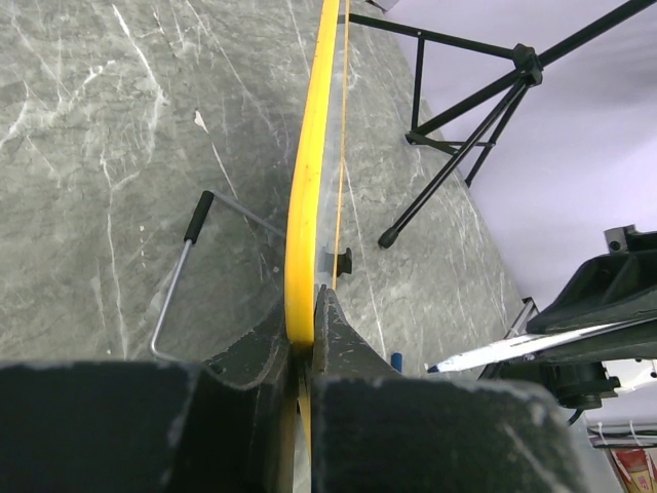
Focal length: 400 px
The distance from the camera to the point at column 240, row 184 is 39.5 centimeters.
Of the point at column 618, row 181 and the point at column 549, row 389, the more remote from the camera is the point at column 618, row 181.
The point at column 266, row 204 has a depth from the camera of 41.1 centimeters.
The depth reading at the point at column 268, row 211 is 40.8 centimeters.
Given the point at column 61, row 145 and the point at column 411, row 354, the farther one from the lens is the point at column 411, row 354.
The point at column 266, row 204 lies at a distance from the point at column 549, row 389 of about 48.1 centimeters.
